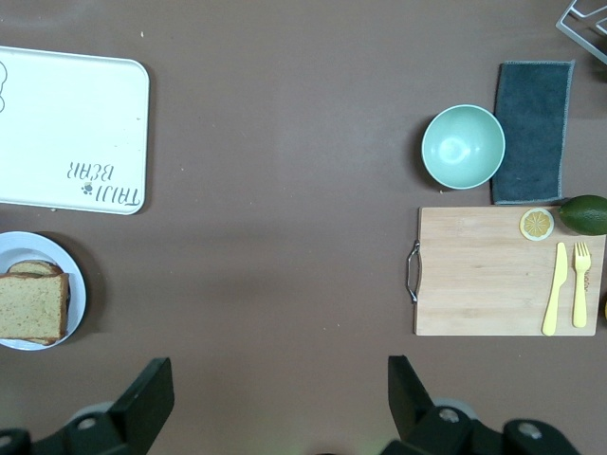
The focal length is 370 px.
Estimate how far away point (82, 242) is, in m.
0.668
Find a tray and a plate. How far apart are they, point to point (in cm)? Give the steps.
Tray: pixel (74, 109), depth ≈ 63.5 cm
Plate: pixel (17, 245), depth ≈ 64.1 cm
Difference in the image plane ≈ 26.1 cm
Depth difference = 64.1 - 63.5 = 0.6 cm
Total distance = √(difference in the image plane² + depth difference²) = √(26.1² + 0.6²) = 26.1 cm
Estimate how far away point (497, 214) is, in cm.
64.1
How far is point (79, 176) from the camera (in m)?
0.649
